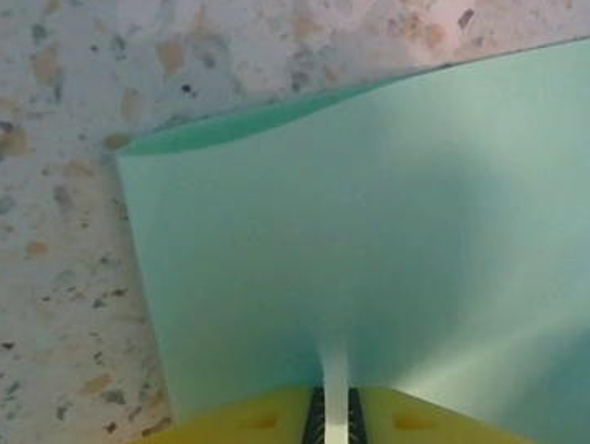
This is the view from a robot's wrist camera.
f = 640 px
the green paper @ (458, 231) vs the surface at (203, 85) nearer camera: surface at (203, 85)
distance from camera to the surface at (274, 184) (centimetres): 7.5
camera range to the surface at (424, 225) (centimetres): 8.6
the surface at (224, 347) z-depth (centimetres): 8.3
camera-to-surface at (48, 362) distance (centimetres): 7.6
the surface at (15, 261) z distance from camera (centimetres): 6.9
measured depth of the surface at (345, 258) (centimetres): 8.4
